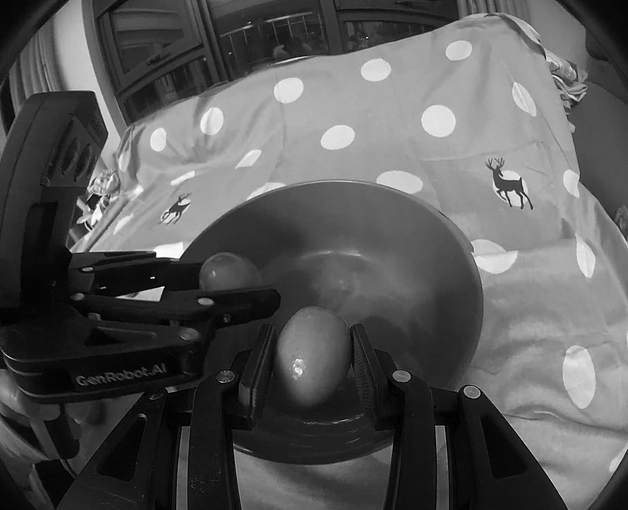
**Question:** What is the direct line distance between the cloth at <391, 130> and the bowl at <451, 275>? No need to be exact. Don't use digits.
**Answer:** thirty-seven centimetres

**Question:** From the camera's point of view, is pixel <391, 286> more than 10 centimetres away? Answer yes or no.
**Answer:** yes

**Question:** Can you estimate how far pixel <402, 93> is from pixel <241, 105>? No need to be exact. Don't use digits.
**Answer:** thirty-six centimetres

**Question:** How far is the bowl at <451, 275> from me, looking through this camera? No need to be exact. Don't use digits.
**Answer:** fourteen centimetres

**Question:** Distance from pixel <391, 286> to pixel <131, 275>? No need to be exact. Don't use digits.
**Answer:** twenty centimetres

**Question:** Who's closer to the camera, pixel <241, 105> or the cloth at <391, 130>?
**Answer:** the cloth at <391, 130>

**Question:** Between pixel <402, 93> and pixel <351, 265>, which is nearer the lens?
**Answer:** pixel <351, 265>

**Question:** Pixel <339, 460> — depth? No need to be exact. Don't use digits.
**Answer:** seven centimetres

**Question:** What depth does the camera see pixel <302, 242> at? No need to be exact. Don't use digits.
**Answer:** twenty-four centimetres

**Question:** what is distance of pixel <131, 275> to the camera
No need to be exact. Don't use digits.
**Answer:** twelve centimetres

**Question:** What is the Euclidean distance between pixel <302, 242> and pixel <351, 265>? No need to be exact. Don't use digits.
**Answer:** five centimetres

